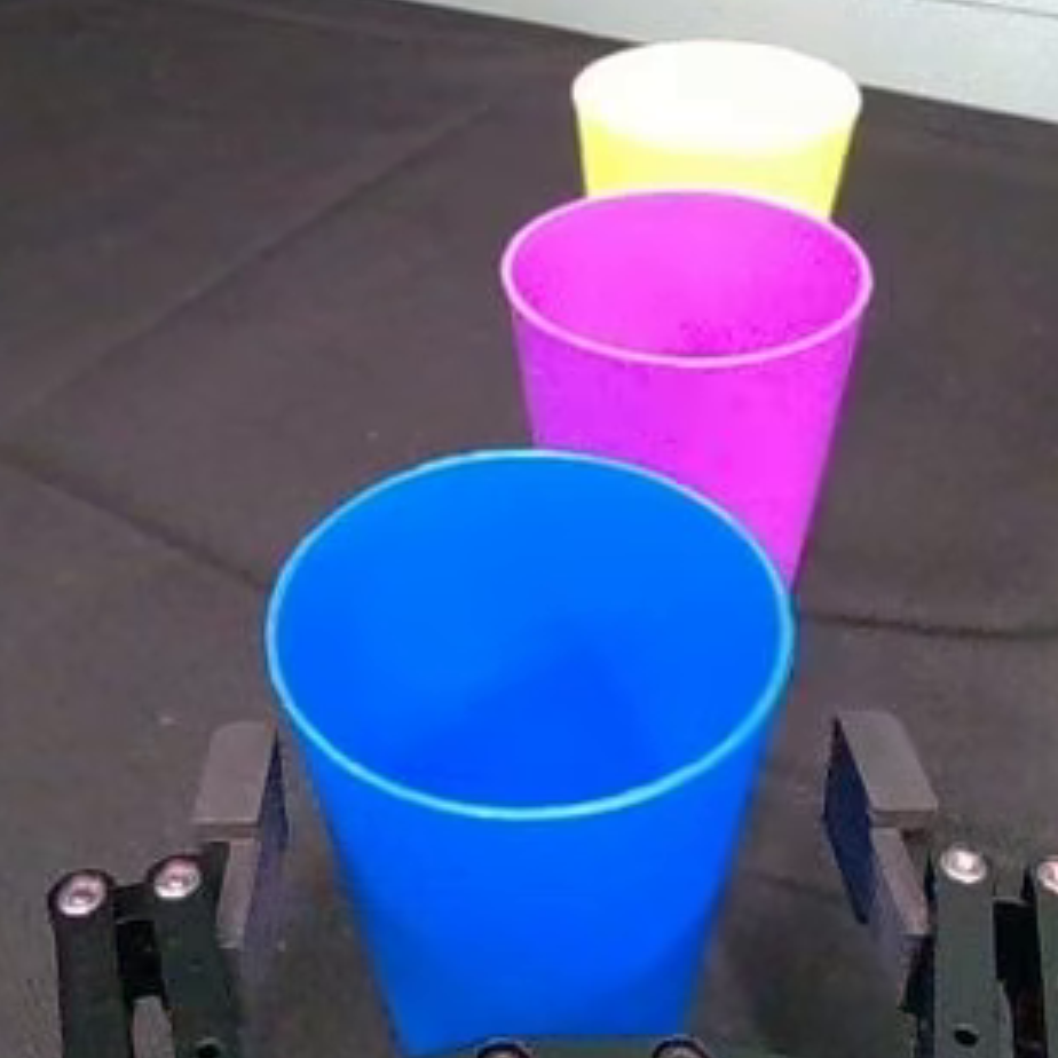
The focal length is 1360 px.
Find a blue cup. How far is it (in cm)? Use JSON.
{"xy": [530, 647], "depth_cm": 20.6}
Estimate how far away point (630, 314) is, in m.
0.274
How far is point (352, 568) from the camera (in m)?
0.185
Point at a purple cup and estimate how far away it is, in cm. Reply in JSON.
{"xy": [688, 321], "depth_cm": 27.5}
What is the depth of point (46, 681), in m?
0.268
